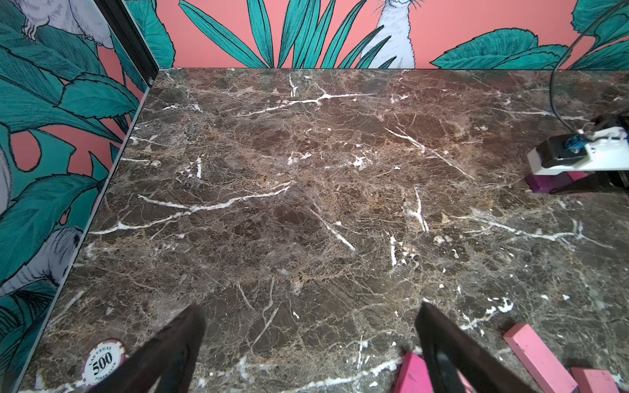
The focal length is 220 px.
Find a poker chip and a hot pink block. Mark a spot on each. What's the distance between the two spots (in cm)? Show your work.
Poker chip: at (108, 355), depth ≈ 23.8 cm
Hot pink block: at (553, 378), depth ≈ 23.4 cm
Gap in the image plane ≈ 47.7 cm
Depth gap = 23.8 - 23.4 = 0.4 cm
Total distance = sqrt(gap in the image plane^2 + depth gap^2) = sqrt(47.7^2 + 0.4^2) = 47.7 cm
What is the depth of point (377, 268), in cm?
29.3
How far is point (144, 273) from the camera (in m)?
0.280
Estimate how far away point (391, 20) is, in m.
0.461
